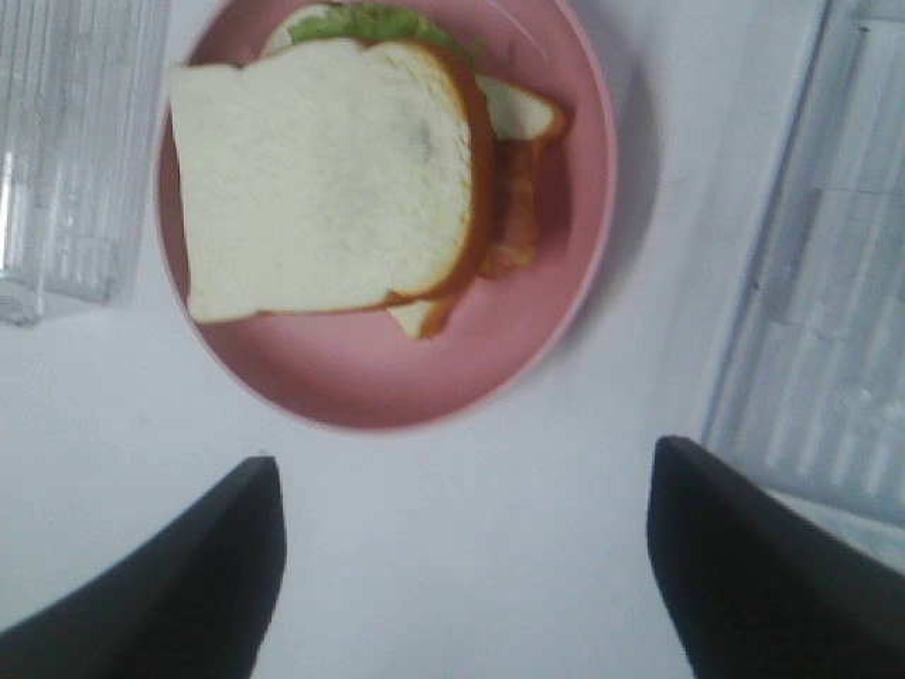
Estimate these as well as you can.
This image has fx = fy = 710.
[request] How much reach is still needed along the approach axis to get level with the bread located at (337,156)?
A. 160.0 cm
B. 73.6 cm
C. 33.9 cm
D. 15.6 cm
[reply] D
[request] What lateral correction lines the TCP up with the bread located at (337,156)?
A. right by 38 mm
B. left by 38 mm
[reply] B
